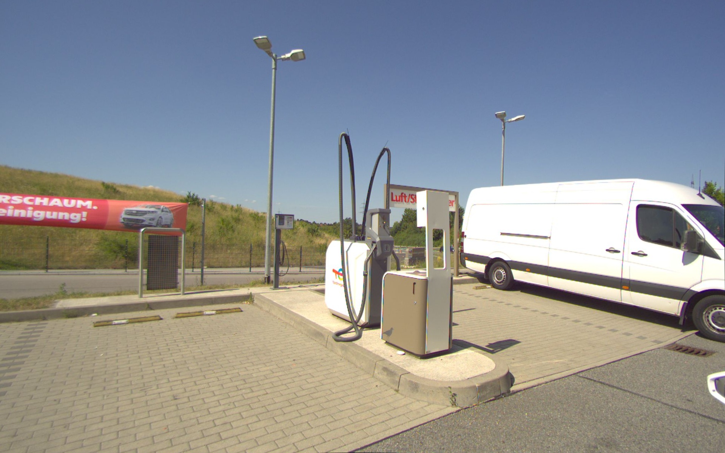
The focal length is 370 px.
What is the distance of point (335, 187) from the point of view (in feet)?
16.1

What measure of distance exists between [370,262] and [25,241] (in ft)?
81.8

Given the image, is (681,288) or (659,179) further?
(659,179)

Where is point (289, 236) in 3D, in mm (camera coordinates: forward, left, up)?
(36196, 7428, -646)

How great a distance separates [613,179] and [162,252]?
28.0 feet

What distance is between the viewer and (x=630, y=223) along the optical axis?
679 cm

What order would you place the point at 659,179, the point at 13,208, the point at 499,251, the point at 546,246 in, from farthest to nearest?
the point at 499,251 → the point at 546,246 → the point at 659,179 → the point at 13,208

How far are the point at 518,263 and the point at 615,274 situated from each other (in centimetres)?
217

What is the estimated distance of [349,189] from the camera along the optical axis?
17.1 feet

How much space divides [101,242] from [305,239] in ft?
62.2

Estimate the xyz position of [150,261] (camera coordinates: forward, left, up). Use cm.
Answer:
(650, 376, -54)

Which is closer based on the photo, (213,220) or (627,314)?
(627,314)

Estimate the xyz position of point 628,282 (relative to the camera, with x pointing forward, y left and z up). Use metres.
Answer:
(6.81, -4.81, -0.94)

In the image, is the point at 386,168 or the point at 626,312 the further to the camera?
the point at 626,312

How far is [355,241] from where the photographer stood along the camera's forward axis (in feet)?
16.1

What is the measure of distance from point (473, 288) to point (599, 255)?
2838 mm

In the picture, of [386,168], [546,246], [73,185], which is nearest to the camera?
[386,168]

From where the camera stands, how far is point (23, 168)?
38.1m

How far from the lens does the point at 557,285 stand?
803 cm

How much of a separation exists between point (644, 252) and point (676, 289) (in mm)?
734

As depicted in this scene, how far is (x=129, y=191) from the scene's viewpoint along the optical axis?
35.9m

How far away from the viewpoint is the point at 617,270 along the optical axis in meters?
6.94

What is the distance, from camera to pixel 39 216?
665 cm
